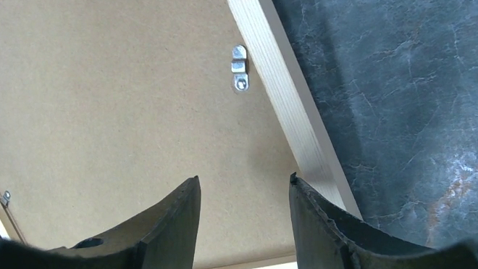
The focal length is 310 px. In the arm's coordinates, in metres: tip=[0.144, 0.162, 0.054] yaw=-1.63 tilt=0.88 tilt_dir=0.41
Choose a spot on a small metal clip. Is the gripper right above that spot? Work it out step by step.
Small metal clip: at (239, 51)
Where the gripper would land: (277, 170)
Gap right in the image ≈ -0.020 m
Gap up in the image ≈ 0.068 m
Image right, in the arm's axes = (cos(yaw), sin(yaw)) = (cos(-1.63), sin(-1.63)) = (-0.059, -0.998)
Image up, in the arm's axes = (-sin(yaw), cos(yaw)) = (0.998, -0.059)
Move = gap right · image right + gap up · image up = -0.020 · (-0.059, -0.998) + 0.068 · (0.998, -0.059) = (0.069, 0.016) m
Goal = tip + move = (0.144, 0.162) + (0.069, 0.016) = (0.213, 0.178) m
Length of the move = √(0.069² + 0.016²) = 0.071 m
Lined up (within 0.02 m)? 0.071 ≥ 0.02, so no
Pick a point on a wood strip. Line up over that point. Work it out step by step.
Wood strip: at (250, 6)
Where the gripper would land: (277, 170)
Gap right in the image ≈ -0.008 m
Gap up in the image ≈ 0.089 m
Image right, in the arm's axes = (cos(yaw), sin(yaw)) = (cos(-1.63), sin(-1.63)) = (-0.059, -0.998)
Image up, in the arm's axes = (-sin(yaw), cos(yaw)) = (0.998, -0.059)
Move = gap right · image right + gap up · image up = -0.008 · (-0.059, -0.998) + 0.089 · (0.998, -0.059) = (0.089, 0.003) m
Goal = tip + move = (0.144, 0.162) + (0.089, 0.003) = (0.233, 0.165) m
Length of the move = √(0.089² + 0.003²) = 0.089 m
Lined up before moving (within 0.02 m)? 0.089 ≥ 0.02, so no
